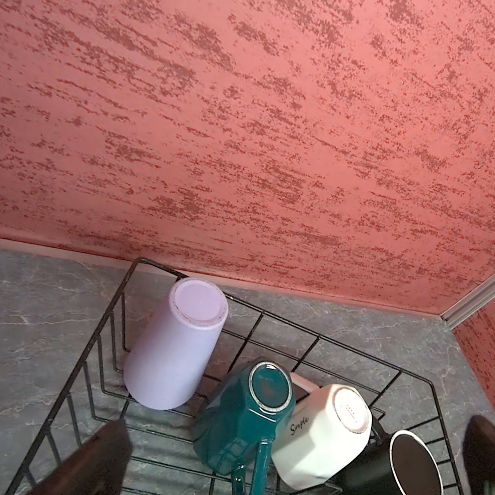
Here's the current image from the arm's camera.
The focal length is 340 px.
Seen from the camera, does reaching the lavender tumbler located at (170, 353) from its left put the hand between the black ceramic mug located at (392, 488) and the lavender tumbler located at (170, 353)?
no
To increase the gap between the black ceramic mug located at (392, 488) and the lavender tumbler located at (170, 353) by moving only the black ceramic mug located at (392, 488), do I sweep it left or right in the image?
right
